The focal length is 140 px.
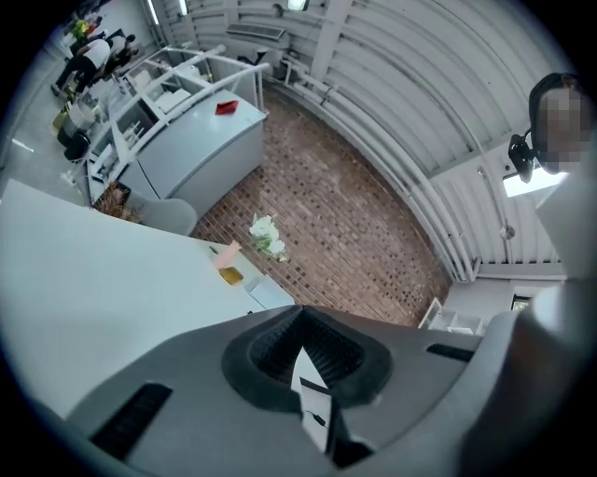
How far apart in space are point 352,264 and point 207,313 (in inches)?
55.64

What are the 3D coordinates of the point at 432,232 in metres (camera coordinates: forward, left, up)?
(1.622, -1.912, 0.051)

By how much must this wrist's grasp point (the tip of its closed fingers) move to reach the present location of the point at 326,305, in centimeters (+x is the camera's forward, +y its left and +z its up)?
(125.6, -26.0, -66.7)

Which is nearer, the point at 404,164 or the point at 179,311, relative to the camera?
the point at 179,311

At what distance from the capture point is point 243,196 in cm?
132.2

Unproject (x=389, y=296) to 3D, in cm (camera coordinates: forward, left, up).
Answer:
(151.0, -109.7, -75.8)

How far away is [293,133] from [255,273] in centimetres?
161.2

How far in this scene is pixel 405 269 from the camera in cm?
158.8

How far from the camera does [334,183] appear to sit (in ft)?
4.952

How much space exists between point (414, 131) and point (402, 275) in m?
1.808

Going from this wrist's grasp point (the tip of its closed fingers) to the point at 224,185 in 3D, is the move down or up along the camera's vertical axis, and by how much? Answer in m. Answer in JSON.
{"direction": "up", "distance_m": 0.491}

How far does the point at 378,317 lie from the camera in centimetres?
145.8

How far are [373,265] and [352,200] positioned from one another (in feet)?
2.560

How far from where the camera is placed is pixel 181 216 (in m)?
0.647

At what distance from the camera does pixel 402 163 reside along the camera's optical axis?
4.405 ft

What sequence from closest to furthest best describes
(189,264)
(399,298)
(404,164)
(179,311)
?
(179,311)
(189,264)
(404,164)
(399,298)

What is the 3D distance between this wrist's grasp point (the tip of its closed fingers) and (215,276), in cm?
49.7

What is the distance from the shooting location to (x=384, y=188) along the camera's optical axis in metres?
1.644

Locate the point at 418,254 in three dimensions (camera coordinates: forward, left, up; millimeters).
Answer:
(1655, -1658, -268)

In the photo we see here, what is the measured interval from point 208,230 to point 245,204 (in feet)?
1.472

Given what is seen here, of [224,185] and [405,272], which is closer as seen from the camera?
[224,185]

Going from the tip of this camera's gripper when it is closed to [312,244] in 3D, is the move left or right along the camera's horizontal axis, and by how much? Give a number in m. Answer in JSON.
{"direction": "right", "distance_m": 0.101}

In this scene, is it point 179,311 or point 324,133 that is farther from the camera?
point 324,133

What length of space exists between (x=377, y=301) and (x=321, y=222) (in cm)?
115.7

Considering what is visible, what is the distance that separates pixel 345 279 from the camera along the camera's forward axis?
1.428m

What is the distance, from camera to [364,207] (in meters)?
1.550

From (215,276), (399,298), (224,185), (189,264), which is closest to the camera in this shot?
(189,264)
